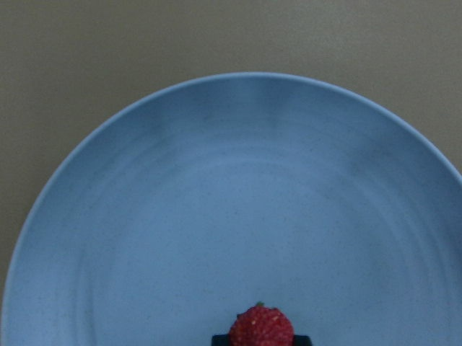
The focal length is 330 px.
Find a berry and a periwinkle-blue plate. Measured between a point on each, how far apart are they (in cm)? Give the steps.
Berry: at (262, 326), depth ≈ 13.3 cm
Periwinkle-blue plate: at (234, 190), depth ≈ 18.2 cm
Offset in the image plane ≈ 5.3 cm
Depth offset = 18.2 - 13.3 = 4.9 cm
Straight-line distance = √(offset in the image plane² + depth offset²) = √(5.3² + 4.9²) = 7.2 cm
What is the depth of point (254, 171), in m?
0.183
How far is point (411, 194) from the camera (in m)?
0.171
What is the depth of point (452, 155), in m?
0.181
